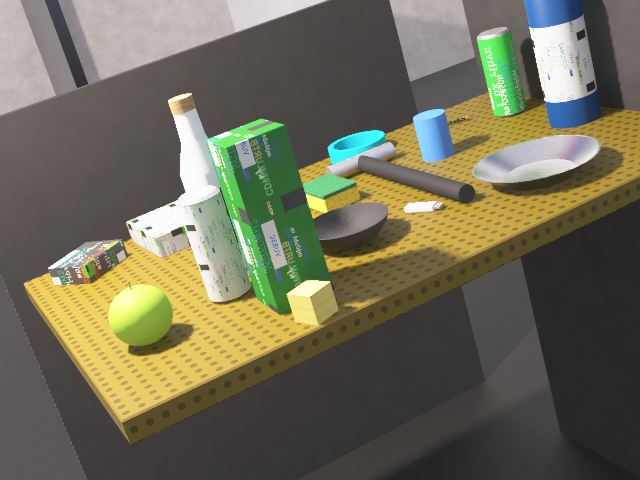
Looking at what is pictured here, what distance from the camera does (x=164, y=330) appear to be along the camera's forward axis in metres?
1.143

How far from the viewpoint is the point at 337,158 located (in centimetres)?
161.0

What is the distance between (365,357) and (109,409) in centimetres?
113.4

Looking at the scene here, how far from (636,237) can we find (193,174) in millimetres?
725

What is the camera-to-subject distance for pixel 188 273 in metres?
1.344

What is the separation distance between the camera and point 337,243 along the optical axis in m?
1.230

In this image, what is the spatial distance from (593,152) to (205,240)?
502mm

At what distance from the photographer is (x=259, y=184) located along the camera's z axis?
3.576 ft

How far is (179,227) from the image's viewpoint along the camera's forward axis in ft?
4.702

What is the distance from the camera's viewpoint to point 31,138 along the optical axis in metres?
1.765

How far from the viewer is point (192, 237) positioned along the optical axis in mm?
1184

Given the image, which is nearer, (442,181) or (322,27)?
(442,181)

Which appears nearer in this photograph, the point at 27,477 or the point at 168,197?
the point at 168,197

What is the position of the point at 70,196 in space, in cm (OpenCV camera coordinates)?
(-44.6, -7.8, 181.4)

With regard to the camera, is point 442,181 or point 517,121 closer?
point 442,181

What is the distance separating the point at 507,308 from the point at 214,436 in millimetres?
922

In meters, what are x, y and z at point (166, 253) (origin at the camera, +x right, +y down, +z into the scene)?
(-0.216, 0.019, 1.431)
